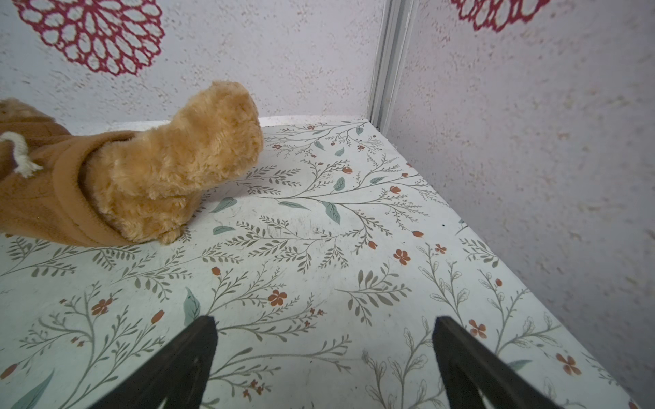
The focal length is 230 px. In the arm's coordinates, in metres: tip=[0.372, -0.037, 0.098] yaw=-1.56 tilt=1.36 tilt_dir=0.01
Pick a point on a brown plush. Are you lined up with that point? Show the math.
Brown plush: at (114, 191)
Going straight down, the gripper lands at: (322, 394)
Gap right in the image ≈ -0.169 m
Gap up in the image ≈ 0.101 m
Image right, in the arm's axes = (cos(yaw), sin(yaw)) = (cos(-1.56), sin(-1.56)) = (0.011, -1.000)
Image up, in the arm's axes = (-sin(yaw), cos(yaw)) = (1.000, 0.011)
Move = gap right × image right + gap up × image up = -0.169 × (0.011, -1.000) + 0.101 × (1.000, 0.011) = (0.099, 0.170) m
New position = tip + move = (0.372, -0.037) + (0.099, 0.170) = (0.471, 0.133) m
Length of the move = √(0.099² + 0.170²) = 0.197 m
Lined up (within 0.02 m)? 0.197 ≥ 0.02, so no
